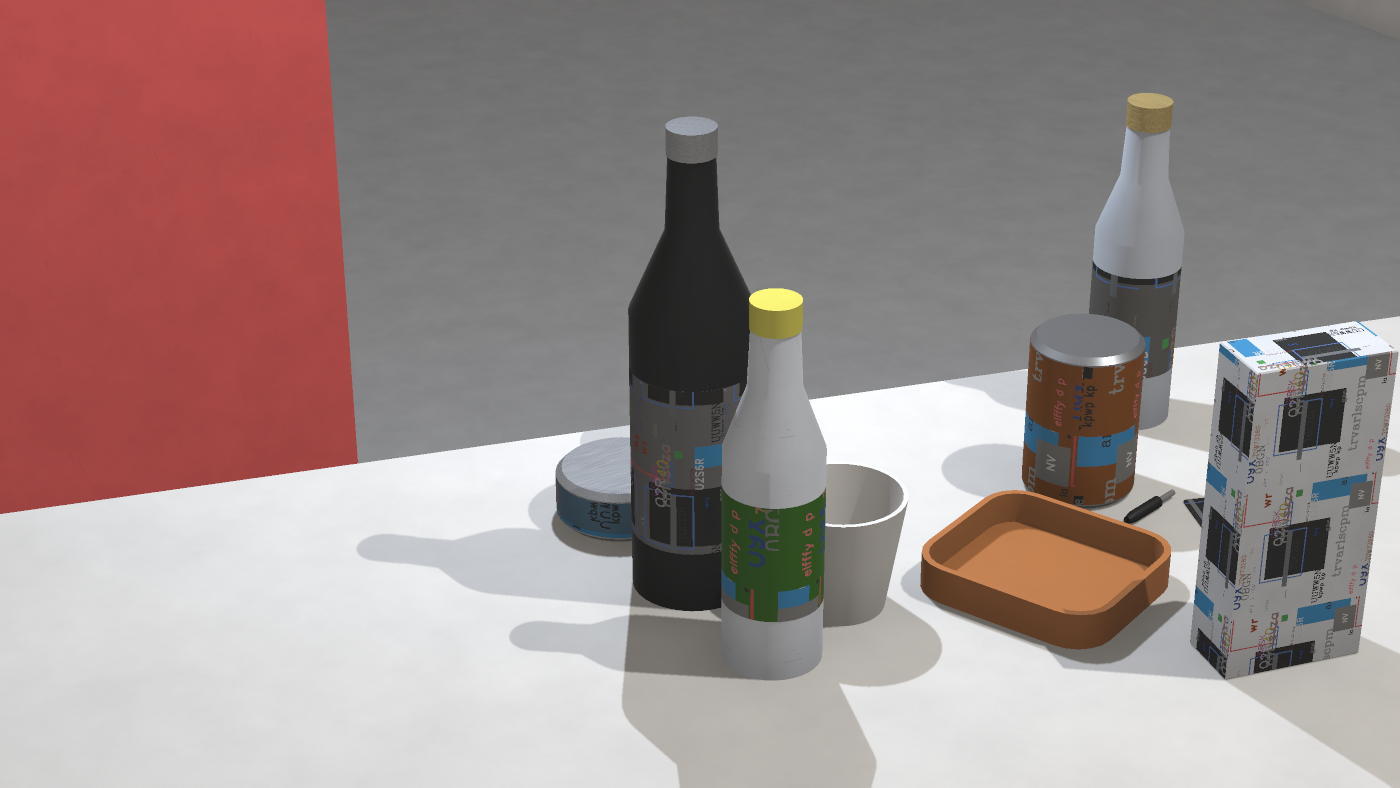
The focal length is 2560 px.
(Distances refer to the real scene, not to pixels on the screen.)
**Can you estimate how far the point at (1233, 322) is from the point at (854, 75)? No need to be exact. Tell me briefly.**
roughly 4 ft

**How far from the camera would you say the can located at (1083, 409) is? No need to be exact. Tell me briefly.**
I'd estimate 5 ft.

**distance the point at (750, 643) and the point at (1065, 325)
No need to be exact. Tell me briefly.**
approx 1 ft

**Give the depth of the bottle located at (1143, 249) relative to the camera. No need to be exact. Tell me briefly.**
Roughly 6 ft.

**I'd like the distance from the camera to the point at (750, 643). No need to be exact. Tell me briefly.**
The depth is 5 ft.

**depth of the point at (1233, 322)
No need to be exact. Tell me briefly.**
12 ft.

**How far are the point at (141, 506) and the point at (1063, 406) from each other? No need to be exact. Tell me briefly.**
2 ft

